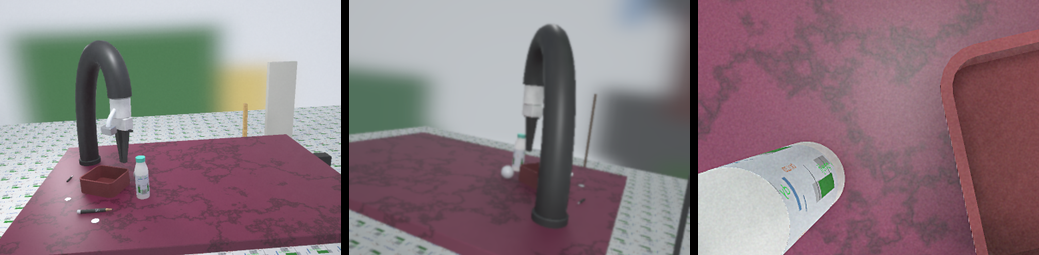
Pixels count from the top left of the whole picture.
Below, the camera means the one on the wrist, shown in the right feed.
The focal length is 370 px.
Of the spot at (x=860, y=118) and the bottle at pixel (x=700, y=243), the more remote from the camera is the spot at (x=860, y=118).
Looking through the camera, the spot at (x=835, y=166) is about 8 inches away.
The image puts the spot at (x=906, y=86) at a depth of 8 inches.
